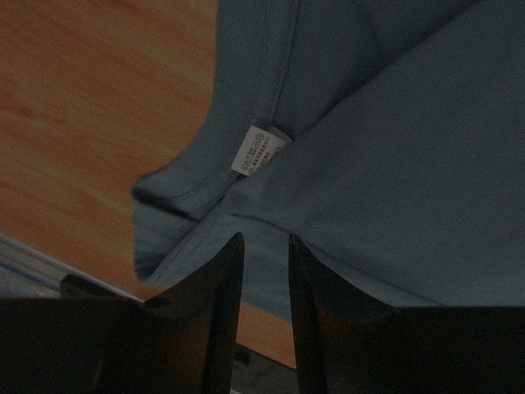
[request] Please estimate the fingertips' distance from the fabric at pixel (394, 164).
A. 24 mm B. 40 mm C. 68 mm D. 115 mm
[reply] C
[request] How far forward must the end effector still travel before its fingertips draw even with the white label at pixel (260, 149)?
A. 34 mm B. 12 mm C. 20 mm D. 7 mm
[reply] A
